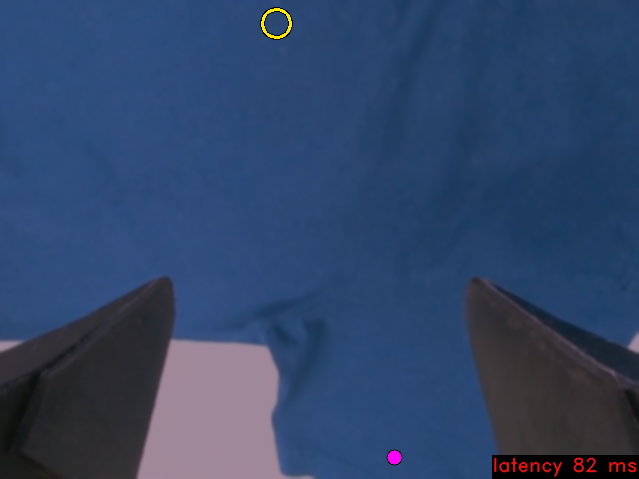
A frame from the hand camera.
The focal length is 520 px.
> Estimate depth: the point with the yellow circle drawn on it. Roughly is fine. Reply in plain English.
The point with the yellow circle drawn on it lies at roughly 0.27 metres from the camera.
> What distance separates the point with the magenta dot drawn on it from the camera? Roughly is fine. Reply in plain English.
The z-distance from the camera to the point with the magenta dot drawn on it is 0.33 metres.
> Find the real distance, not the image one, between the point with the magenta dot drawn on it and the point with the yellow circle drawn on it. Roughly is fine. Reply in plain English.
As the crow flies, the point with the magenta dot drawn on it to the point with the yellow circle drawn on it is 0.27 metres.
